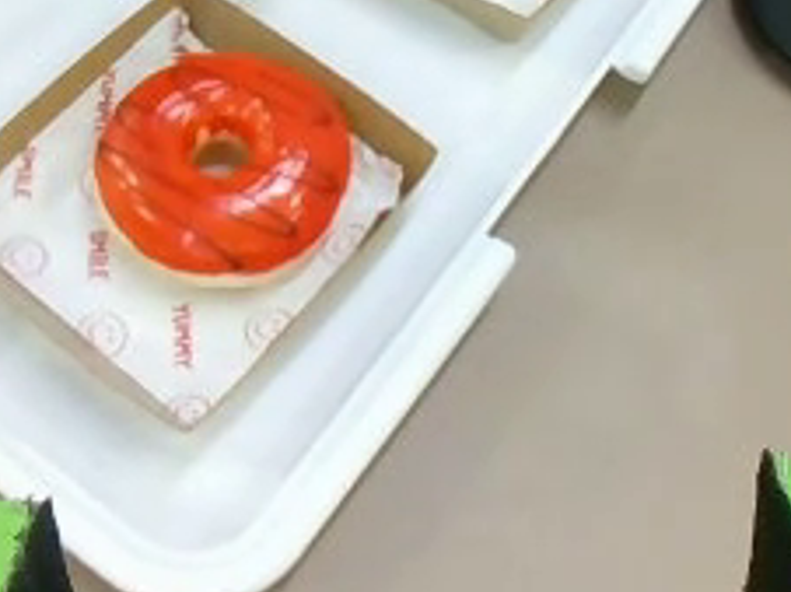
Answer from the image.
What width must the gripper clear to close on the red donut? around 89 mm
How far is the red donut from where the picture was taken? around 466 mm
